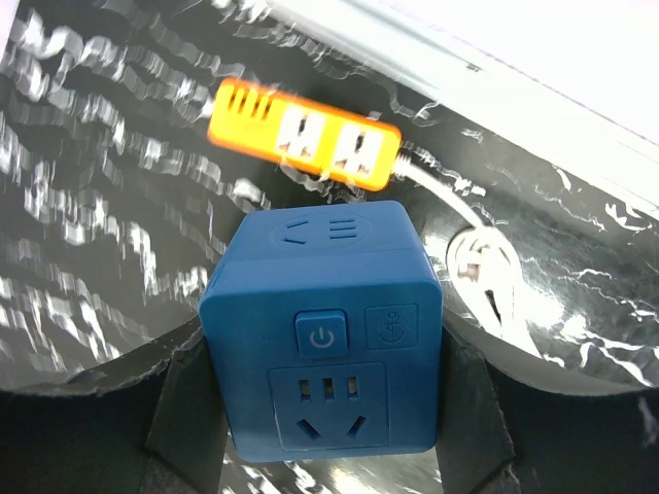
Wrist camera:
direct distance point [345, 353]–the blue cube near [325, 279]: 0.02 metres
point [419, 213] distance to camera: 0.36 metres
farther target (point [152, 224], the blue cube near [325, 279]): point [152, 224]
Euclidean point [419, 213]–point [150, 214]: 0.26 metres
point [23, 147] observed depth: 0.41 metres
